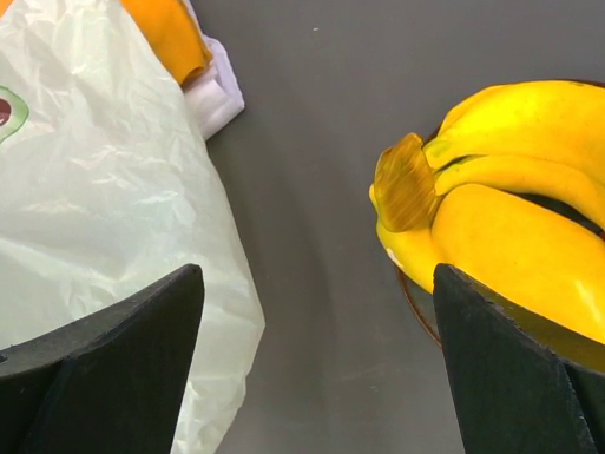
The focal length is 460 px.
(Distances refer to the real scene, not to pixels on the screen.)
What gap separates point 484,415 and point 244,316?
18.8 centimetres

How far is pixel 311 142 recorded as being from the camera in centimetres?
38.9

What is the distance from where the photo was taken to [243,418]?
36.3 cm

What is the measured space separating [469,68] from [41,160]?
31.7 centimetres

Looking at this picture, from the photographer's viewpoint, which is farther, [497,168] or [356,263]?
[356,263]

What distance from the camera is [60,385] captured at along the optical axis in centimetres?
7.1

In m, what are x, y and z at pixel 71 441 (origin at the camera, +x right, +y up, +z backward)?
(-0.036, -0.033, -0.075)

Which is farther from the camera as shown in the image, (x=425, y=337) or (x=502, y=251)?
(x=425, y=337)

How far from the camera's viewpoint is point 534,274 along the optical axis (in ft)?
0.72

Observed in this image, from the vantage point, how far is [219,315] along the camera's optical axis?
0.27 meters

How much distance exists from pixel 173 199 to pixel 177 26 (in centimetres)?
20.9

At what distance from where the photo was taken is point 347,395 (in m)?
0.34

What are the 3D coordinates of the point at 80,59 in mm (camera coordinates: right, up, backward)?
(-156, 118, -329)

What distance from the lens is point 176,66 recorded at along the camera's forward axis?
408 mm

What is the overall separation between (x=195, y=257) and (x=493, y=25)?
292mm

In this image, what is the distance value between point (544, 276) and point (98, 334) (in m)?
0.20

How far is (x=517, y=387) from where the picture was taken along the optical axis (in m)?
0.09

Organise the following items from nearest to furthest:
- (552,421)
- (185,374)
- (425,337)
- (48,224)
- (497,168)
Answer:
(552,421) < (185,374) < (497,168) < (48,224) < (425,337)

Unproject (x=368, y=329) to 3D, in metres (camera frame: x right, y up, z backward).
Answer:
(0.049, -0.076, -0.343)

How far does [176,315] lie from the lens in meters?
0.12

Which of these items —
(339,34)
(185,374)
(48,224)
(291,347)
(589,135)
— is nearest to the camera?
(185,374)

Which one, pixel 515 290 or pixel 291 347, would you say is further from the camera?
pixel 291 347

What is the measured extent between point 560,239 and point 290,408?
0.23 meters
